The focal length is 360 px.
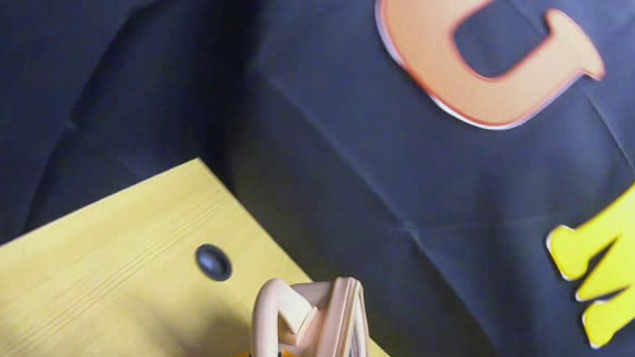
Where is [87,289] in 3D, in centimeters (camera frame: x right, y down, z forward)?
(-17.8, 9.6, 21.6)

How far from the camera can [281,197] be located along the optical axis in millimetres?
456

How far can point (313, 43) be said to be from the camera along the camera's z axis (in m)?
0.378

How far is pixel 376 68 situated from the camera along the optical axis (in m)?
0.378

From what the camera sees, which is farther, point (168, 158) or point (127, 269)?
point (168, 158)

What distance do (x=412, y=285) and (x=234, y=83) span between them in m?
0.393

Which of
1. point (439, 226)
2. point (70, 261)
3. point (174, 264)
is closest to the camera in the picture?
point (70, 261)

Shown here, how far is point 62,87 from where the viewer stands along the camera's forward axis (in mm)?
355

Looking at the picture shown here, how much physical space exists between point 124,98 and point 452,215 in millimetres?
474

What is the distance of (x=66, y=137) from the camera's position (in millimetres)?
449

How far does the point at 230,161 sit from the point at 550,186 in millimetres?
427

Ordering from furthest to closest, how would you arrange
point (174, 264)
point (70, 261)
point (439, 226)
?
point (439, 226), point (174, 264), point (70, 261)

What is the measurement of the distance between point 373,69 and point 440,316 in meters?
0.406

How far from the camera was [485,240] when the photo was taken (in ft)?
1.388

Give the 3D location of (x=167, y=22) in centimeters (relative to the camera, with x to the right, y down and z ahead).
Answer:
(-18.1, -23.0, 37.2)

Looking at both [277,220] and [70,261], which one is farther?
[277,220]

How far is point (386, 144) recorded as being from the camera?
40.7 centimetres

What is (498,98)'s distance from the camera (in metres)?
0.363

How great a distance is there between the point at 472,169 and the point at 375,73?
173 millimetres

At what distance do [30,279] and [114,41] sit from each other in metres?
0.350

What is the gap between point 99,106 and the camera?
0.424m

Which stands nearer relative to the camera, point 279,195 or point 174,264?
point 174,264

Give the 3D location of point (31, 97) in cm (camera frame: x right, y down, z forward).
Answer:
(-35.9, -13.0, 32.6)
